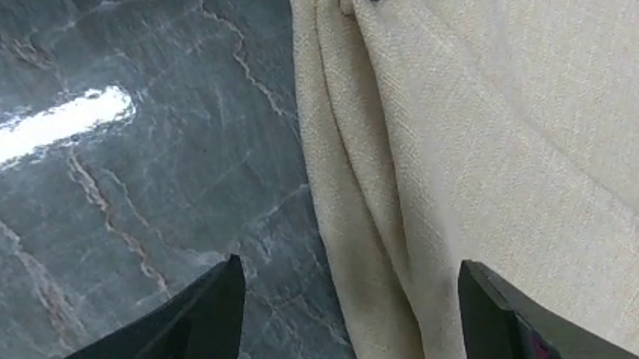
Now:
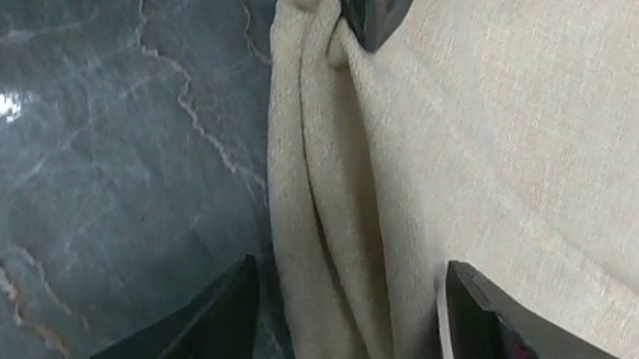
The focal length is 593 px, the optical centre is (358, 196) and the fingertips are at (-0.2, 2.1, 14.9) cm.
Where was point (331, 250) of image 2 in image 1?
[356, 174]
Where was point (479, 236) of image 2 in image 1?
[496, 169]
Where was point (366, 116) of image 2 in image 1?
[370, 53]
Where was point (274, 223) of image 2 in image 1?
[305, 150]
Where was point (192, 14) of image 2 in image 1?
out of view
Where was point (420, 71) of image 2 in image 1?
[431, 19]
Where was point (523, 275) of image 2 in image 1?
[545, 209]
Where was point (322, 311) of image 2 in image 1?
[353, 229]
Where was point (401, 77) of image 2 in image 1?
[409, 23]
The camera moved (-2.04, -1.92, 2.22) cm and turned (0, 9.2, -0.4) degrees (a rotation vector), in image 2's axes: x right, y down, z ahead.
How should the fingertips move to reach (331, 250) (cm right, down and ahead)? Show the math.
Same point in image 1: (356, 174)
Lens distortion: small
With the camera's turn undone = (356, 174) rotated by (0, -9.2, 0.4) degrees = (260, 173)
Parallax in y = 173 − 250 = -77 px
Pixels from centre = 173 − 196 = -23 px
Depth = (focal length × move down − pixels from centre × move ahead) ÷ parallax = (593 × (-1.92) − (-23) × 2.22) ÷ (-77) = (-1138.56 − (-51.06)) ÷ (-77) = -1087.5 ÷ (-77) = 14.1 cm
Right of the camera = (x − centre x) × depth ÷ focal length = (331 − 358) × 14.1 ÷ 593 = -0.6 cm
Down from the camera = (y − centre y) × depth ÷ focal length = (250 − 196) × 14.1 ÷ 593 = 1.3 cm
From the fingertips = (right, down, depth) − fingertips = (-0.6, 1.3, 14.1) − (-0.2, 2.1, 14.9) = (-0.4, -0.8, -0.8) cm
Would the fingertips close on that exact spot? maybe
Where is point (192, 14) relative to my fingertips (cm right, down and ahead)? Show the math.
Same point in image 1: out of view, so can't triangulate
Depth ≈ 15.2 cm
Right of the camera = (x − centre x) × depth ÷ focal length = (192 − 358) × 15.2 ÷ 593 = -4.3 cm
Down from the camera = (y − centre y) × depth ÷ focal length = (14 − 196) × 15.2 ÷ 593 = -4.7 cm
From the fingertips = (right, down, depth) − fingertips = (-4.3, -4.7, 15.2) − (-0.2, 2.1, 14.9) = (-4.1, -6.8, 0.3) cm
Would the fingertips close on that exact spot? no
